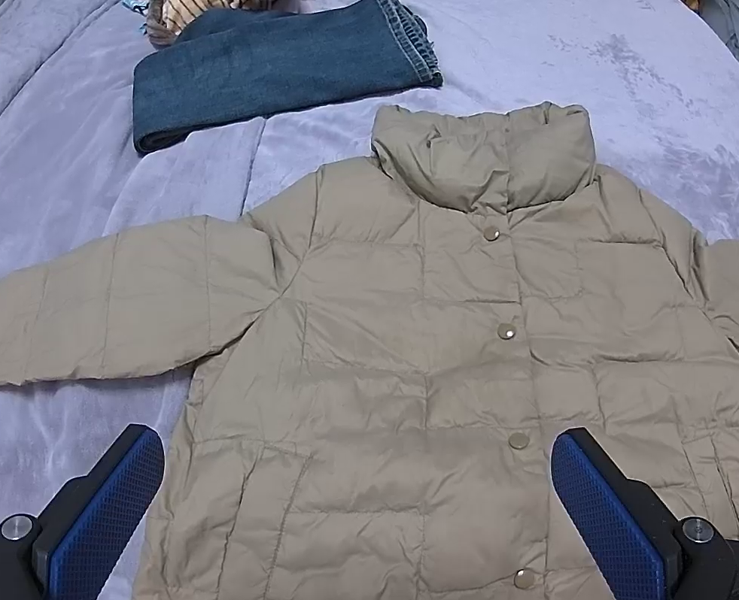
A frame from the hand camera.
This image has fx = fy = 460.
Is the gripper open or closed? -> It is open.
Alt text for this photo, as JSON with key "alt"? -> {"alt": "A beige puffer jacket and folded blue jeans on a pale purple blanket, with gripper jaws in front"}
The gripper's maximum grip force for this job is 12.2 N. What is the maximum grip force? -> The maximum grip force is 12.2 N.
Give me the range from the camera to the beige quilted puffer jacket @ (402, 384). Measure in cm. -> 35.4cm.
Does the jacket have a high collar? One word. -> Yes
